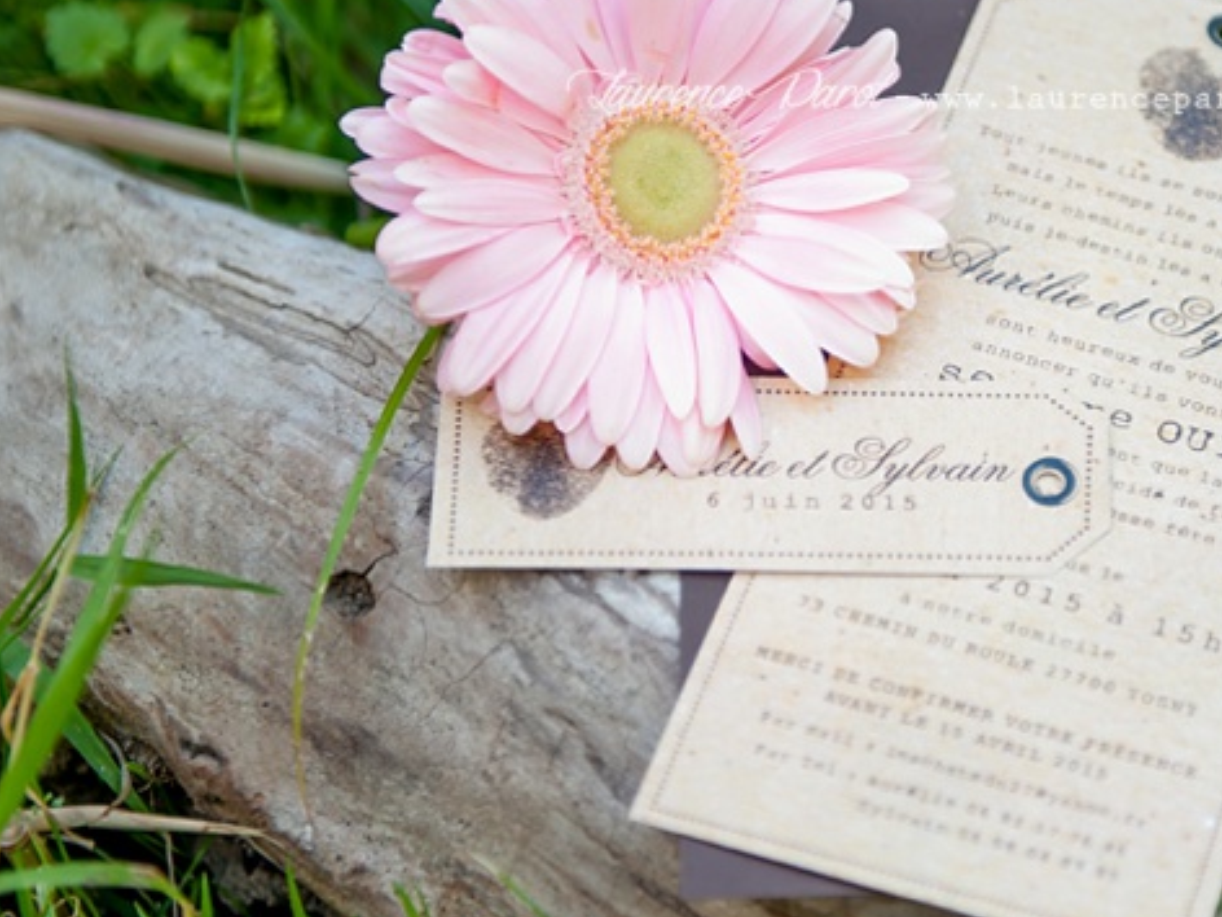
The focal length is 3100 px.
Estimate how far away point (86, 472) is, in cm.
57.2
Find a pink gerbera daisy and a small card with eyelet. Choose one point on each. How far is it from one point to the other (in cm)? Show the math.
Pink gerbera daisy: at (648, 180), depth ≈ 54.9 cm
Small card with eyelet: at (1218, 415), depth ≈ 55.4 cm
Offset in the image plane ≈ 10.9 cm
Depth offset = 55.4 - 54.9 = 0.5 cm
Distance = sqrt(offset in the image plane^2 + depth offset^2) = sqrt(10.9^2 + 0.5^2) = 10.9 cm
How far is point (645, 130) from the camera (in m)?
0.550
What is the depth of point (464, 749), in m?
0.541
